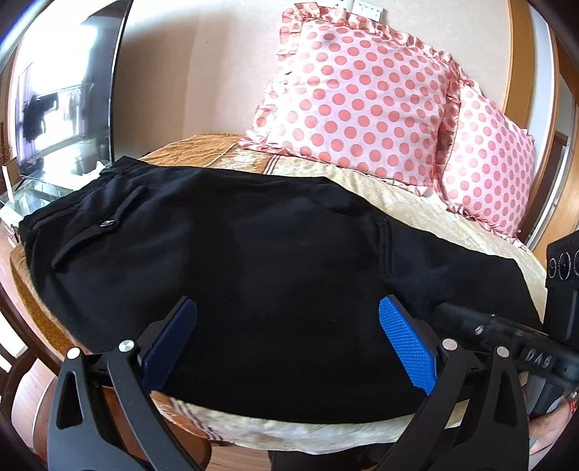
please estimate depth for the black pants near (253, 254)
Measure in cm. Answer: 17.6 cm
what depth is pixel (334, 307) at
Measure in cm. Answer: 15.1 cm
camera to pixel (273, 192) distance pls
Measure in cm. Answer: 25.0 cm
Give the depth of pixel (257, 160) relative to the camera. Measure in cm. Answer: 40.0 cm
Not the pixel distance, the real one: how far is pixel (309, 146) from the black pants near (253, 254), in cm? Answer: 35.9 cm
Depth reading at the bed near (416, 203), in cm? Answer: 40.8 cm
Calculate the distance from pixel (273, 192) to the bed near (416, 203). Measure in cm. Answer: 32.5 cm
